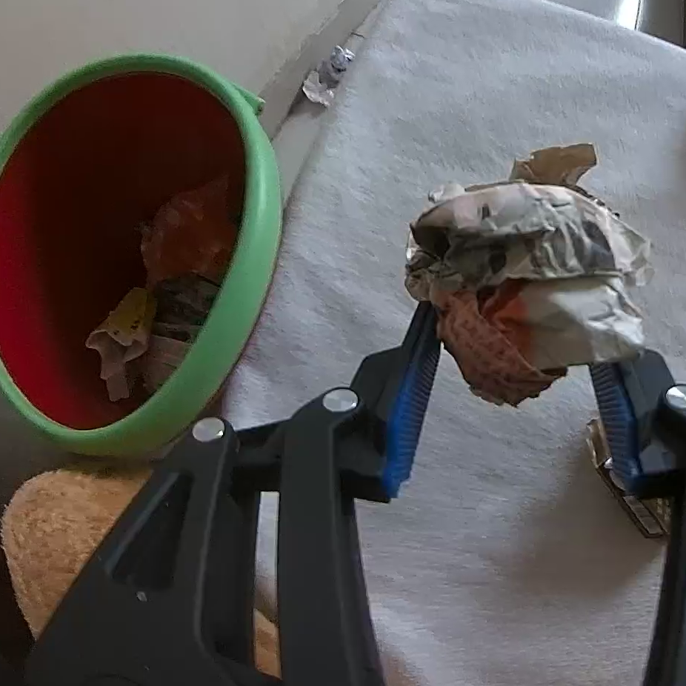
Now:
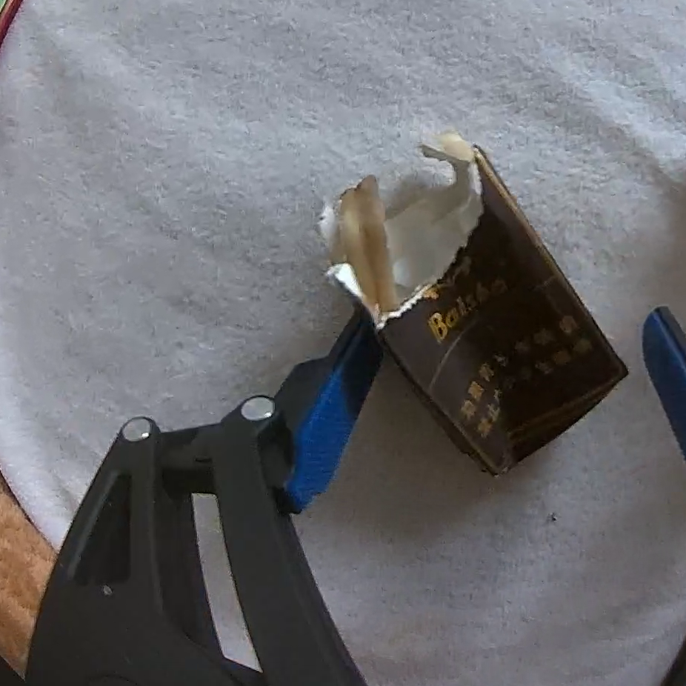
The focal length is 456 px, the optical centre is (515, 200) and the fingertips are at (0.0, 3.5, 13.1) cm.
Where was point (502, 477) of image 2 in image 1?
[660, 540]
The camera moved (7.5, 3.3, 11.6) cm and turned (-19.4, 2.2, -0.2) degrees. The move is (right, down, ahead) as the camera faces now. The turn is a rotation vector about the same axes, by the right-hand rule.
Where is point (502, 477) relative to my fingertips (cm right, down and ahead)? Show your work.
In image 1: (660, 540)
Lens distortion: too large to triangulate
Estimated depth ≈ 12.1 cm
Right of the camera ≈ -0.4 cm
Down from the camera ≈ 8.5 cm
Offset = (right, down, depth) - fingertips = (-0.4, 8.5, 12.1) - (0.0, 3.5, 13.1) = (-0.4, 5.0, -1.0) cm
Between the fingers? no
